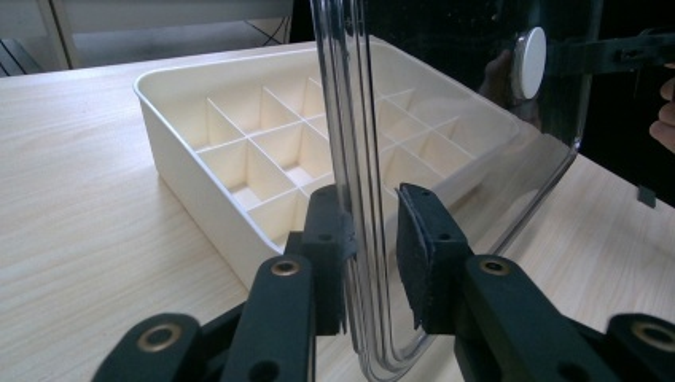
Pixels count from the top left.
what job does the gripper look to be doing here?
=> It seems to be handling a clear plastic lid at a divided storage box, either putting it on or taking it off.
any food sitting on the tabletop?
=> No, none visible.
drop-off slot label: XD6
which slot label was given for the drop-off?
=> The drop-off slot is XD6.
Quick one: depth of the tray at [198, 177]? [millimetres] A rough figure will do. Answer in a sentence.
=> In this image, the depth of the tray at [198, 177] is roughly 213 millimeters.
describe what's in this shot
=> A black two-jaw gripper is at the edge of a clear plastic lid with a white round knob, in front of a cream box with divided compartments on a pale wood-grain table.
